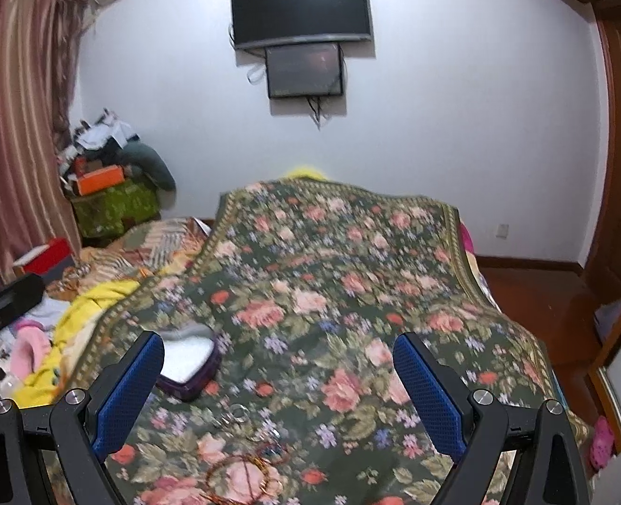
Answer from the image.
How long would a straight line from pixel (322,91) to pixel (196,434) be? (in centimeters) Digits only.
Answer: 148.3
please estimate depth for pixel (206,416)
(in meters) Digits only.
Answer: 0.265
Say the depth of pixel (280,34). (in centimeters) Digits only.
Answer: 119.6
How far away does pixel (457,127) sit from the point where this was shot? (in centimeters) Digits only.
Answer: 135.2
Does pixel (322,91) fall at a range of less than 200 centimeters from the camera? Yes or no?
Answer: yes
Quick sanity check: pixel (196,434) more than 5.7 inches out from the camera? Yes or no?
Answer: yes
